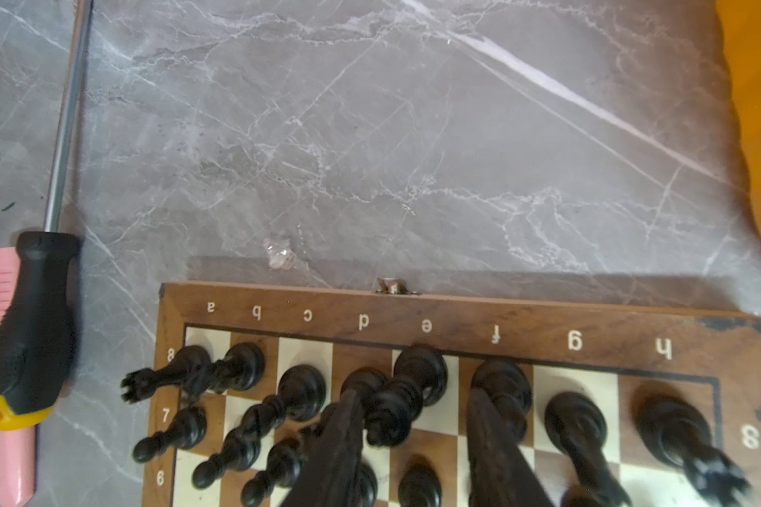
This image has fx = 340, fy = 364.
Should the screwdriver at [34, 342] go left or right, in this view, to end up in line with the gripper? Right
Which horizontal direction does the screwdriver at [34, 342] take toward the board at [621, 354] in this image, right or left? Right
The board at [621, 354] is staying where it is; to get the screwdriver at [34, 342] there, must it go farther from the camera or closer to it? Closer
